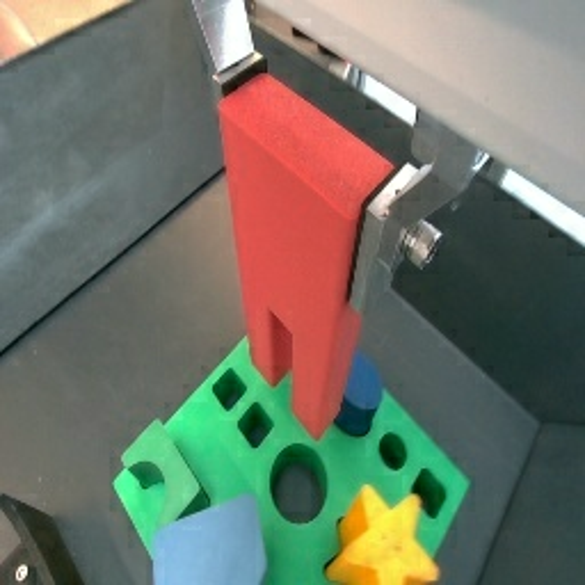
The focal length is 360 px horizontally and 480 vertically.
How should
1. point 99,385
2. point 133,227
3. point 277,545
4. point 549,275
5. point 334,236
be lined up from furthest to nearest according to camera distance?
1. point 133,227
2. point 99,385
3. point 549,275
4. point 277,545
5. point 334,236

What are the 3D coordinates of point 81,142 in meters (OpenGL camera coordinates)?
(-0.268, 0.147, -0.463)

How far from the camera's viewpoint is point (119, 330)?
0.440 m

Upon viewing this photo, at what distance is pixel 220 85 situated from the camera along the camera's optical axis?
5.23 inches

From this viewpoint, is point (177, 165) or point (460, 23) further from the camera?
point (177, 165)

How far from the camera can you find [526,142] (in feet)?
0.206

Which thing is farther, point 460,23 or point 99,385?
point 99,385

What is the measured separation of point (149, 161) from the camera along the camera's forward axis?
0.508 metres

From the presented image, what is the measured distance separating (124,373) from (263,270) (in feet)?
1.043

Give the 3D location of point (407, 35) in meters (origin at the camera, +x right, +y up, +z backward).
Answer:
(0.025, 0.039, -0.071)

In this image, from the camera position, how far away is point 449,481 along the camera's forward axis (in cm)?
32.3

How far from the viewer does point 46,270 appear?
44.2cm

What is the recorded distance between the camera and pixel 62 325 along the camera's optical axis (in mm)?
441

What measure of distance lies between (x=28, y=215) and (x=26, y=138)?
7.1cm

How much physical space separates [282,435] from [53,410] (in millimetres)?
262

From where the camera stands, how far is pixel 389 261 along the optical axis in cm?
11.5

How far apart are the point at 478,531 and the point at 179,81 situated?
57.4 centimetres

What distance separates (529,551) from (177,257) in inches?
18.08

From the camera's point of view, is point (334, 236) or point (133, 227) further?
point (133, 227)

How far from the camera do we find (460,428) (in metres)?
0.395

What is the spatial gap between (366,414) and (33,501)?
0.336m

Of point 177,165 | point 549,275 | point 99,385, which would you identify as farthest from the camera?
point 177,165

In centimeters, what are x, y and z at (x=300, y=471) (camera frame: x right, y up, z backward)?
(1.5, -13.9, -36.6)
